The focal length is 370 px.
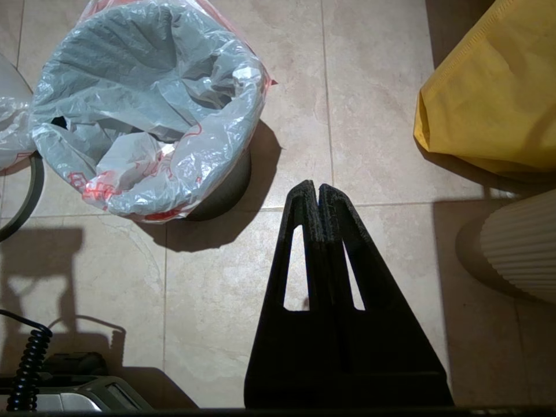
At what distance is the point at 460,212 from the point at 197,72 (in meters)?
0.509

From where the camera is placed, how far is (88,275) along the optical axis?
0.664m

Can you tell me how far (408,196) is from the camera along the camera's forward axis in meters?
0.672

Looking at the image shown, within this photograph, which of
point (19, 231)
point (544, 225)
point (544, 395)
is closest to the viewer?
point (544, 225)

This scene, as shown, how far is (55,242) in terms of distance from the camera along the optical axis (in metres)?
0.675

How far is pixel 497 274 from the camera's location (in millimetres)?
566

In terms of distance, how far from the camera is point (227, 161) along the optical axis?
0.417m

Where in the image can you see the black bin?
[229, 186]

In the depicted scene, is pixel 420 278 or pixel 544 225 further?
pixel 420 278

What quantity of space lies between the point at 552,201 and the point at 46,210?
0.805 m

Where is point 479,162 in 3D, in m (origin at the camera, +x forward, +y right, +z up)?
(0.618, 0.343, 0.079)

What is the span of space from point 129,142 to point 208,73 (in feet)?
0.474

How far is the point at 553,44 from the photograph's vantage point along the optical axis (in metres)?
0.406

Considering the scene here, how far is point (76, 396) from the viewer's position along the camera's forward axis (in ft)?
1.260

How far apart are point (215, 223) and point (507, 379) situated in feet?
1.881

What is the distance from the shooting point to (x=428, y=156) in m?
0.683

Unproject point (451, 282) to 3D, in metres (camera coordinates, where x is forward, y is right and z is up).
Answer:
(0.645, 0.307, -0.130)
